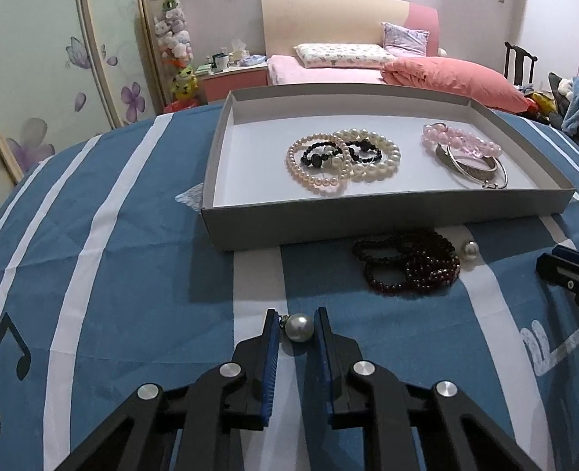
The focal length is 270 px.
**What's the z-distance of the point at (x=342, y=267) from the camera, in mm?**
about 146 mm

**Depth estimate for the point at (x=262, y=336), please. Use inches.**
about 3.7 in

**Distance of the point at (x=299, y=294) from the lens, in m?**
about 0.136 m

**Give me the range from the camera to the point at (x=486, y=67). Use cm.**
about 182.0 cm

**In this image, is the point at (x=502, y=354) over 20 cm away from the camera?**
nope

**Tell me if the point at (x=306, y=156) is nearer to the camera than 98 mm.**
nope

